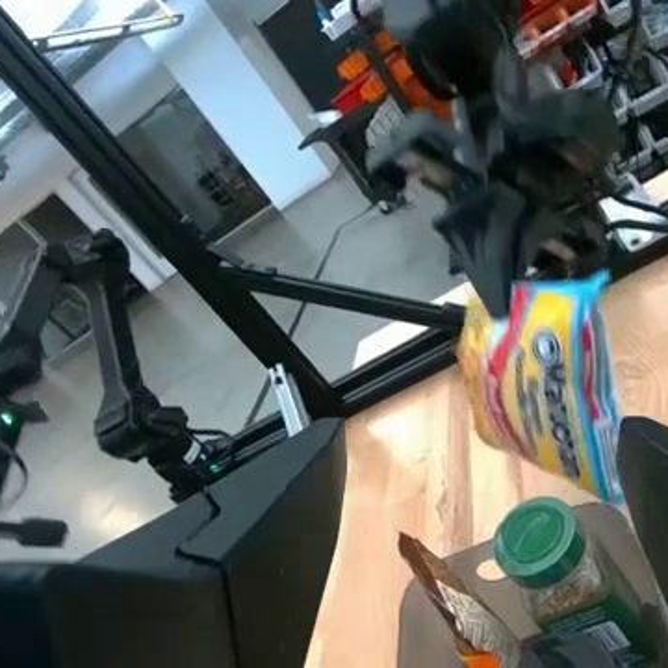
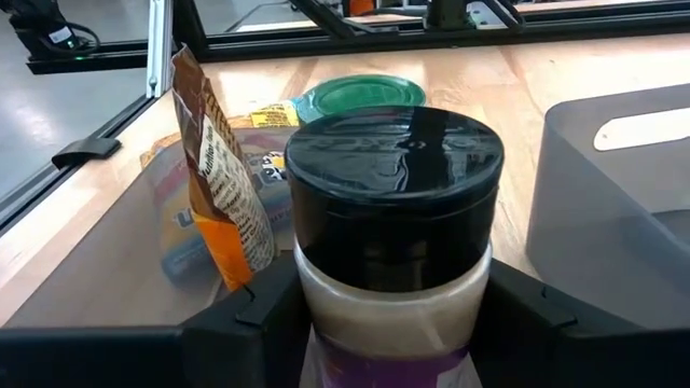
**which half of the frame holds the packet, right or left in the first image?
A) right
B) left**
A

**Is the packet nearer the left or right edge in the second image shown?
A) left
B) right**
A

